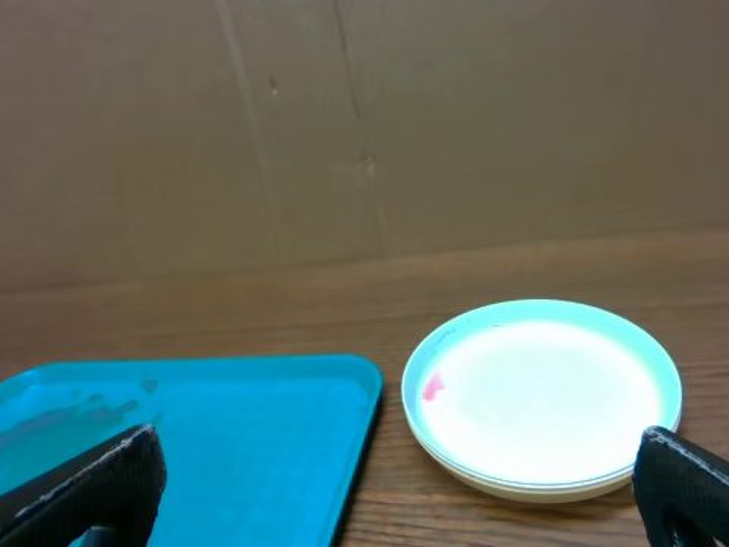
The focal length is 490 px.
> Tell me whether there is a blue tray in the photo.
Yes, there is a blue tray on the left side.
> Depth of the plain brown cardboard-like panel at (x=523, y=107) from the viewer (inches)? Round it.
21 in.
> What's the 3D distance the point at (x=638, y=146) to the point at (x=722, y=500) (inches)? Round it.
21 in.
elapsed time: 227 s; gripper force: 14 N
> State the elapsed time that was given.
The elapsed time is 227 s.
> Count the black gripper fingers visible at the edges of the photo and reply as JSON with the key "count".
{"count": 2}
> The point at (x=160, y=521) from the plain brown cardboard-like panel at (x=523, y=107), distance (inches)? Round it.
20 in.
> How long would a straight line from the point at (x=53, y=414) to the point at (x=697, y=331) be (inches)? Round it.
22 in.
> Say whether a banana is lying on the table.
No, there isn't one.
